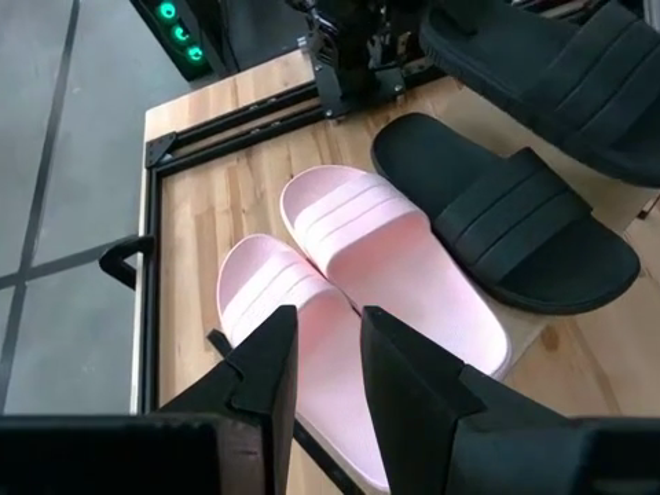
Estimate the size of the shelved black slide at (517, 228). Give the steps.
True size ≈ 22.6 cm
Edge pixels: (404, 115), (596, 307)
Size in the image = √((596 - 404)² + (307 - 115)²) = 272 px
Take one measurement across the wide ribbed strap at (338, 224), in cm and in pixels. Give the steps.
True size ≈ 9.5 cm
Edge pixels: (300, 244), (402, 194)
Size in the image = √((402 - 300)² + (244 - 194)²) = 114 px
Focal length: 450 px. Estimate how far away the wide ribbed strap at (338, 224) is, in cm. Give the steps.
Depth = focal length × true size / size in the image = 450 × 9.5 / 114 = 37.5 cm
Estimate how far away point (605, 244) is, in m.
0.32
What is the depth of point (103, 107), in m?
2.49
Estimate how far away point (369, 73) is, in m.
0.64
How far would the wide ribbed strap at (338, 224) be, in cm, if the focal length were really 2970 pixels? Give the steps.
Depth = focal length × true size / size in the image = 2970 × 9.5 / 114 = 247.5 cm
